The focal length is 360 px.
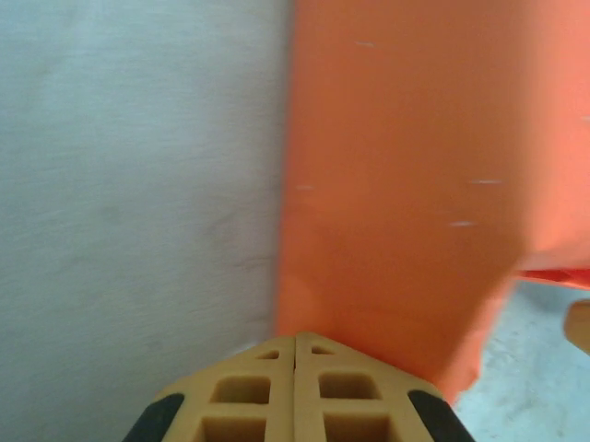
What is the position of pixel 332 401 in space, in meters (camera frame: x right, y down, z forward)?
(0.007, 0.031, 0.061)

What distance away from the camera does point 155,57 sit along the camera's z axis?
0.09m

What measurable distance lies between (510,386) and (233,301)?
17.1 cm

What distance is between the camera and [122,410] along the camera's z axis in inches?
3.32

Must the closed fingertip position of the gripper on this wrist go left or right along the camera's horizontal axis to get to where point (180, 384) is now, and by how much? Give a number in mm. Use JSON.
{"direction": "left", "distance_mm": 22}

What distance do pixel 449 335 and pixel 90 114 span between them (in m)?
0.09

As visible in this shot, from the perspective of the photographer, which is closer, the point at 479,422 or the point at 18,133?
the point at 18,133

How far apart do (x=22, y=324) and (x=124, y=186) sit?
35mm

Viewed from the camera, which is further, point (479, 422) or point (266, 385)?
point (479, 422)

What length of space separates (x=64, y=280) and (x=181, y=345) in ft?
0.10

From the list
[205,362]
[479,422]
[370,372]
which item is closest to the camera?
[370,372]

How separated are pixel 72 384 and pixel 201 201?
0.05 metres

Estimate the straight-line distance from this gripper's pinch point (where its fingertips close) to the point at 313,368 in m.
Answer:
0.02

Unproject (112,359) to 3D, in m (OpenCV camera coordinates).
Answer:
(-0.042, 0.033, 0.083)

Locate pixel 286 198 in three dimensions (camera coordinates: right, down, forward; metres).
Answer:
(-0.001, -0.006, 0.108)

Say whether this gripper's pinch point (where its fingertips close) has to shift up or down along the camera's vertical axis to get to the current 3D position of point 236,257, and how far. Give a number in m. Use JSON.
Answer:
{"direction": "up", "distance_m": 0.023}

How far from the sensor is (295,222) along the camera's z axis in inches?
4.07

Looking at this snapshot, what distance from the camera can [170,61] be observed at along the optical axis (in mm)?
90

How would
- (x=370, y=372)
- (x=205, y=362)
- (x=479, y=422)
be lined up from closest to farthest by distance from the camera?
(x=370, y=372) → (x=205, y=362) → (x=479, y=422)

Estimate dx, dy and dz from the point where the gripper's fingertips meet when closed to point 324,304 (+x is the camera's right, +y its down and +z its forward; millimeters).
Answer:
(8, -12, 0)

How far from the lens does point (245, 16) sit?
3.99 inches

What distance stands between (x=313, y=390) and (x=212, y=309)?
0.135 ft

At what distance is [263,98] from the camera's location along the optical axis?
104 mm

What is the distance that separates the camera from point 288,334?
103mm

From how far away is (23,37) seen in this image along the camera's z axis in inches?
2.89

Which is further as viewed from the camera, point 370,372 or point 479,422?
point 479,422

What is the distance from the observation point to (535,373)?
0.20 metres
